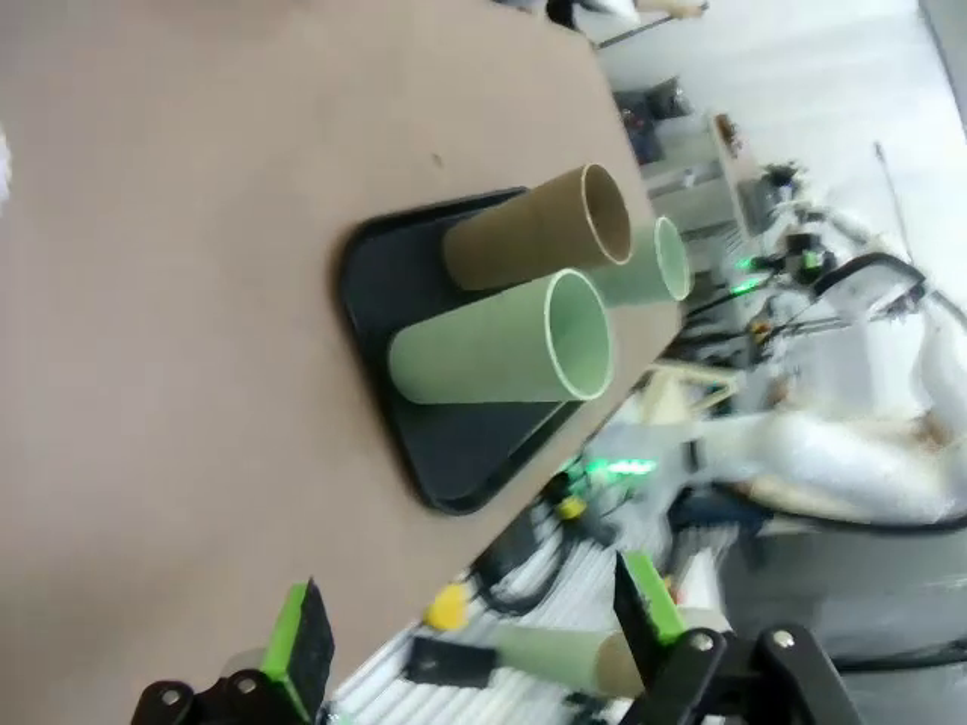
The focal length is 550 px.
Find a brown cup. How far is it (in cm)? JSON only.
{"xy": [568, 222], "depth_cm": 40.6}
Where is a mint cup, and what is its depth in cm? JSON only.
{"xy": [532, 343], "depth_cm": 32.7}
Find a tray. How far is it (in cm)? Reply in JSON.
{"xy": [461, 452], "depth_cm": 47.4}
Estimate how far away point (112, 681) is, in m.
0.236
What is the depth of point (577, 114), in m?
0.721
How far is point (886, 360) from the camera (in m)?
2.107
